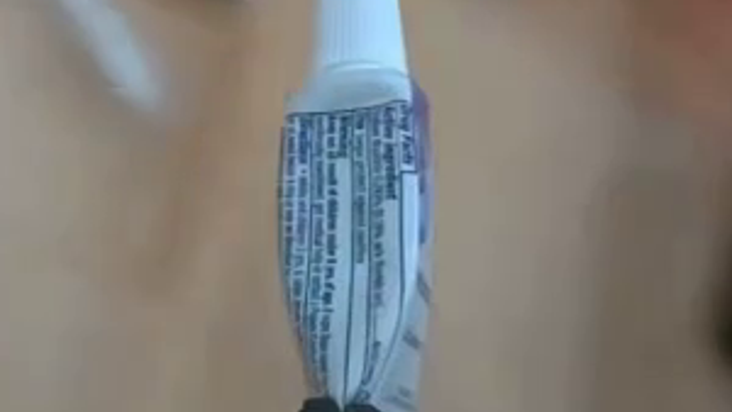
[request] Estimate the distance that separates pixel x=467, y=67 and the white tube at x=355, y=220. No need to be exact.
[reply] Best guess: 12 cm.
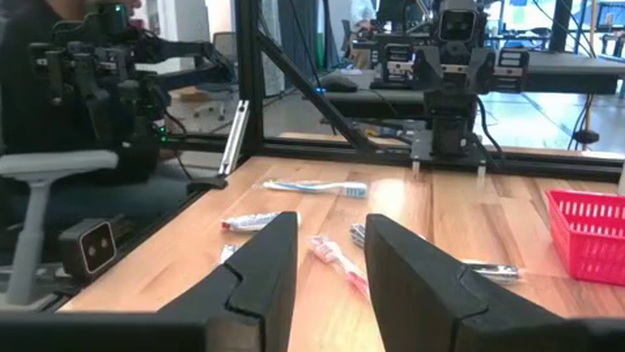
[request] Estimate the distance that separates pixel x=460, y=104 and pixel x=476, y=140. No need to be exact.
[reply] Best guess: 8 cm.
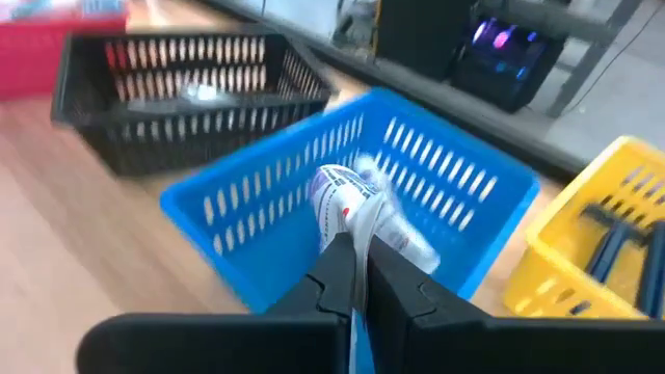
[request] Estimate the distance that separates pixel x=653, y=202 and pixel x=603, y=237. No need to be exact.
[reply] Best guess: 4 cm.
